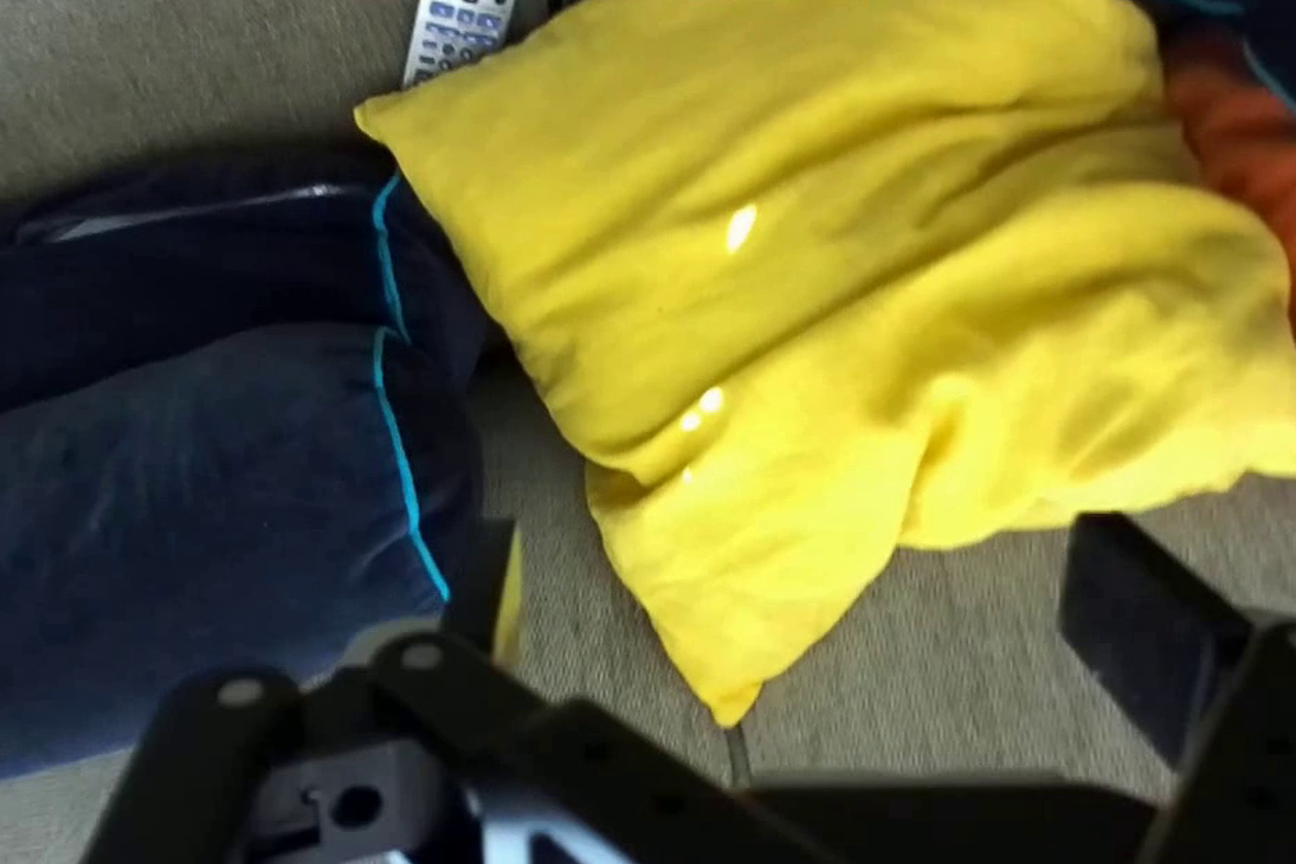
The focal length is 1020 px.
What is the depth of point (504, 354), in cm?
65.1
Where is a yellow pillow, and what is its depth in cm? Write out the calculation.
Position in the image: (881, 296)
Opposite edges: (554, 419), (1175, 130)
Apparent size = √((1175 − 554)² + (419 − 130)²) = 685 px
Actual size ≈ 34.2 cm
Depth = focal length × actual size ÷ apparent size = 1020 × 34.2 ÷ 685 = 50.9 cm
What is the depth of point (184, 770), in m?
0.096
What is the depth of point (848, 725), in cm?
52.6
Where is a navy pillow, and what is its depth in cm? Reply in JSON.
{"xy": [207, 511], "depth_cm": 45.6}
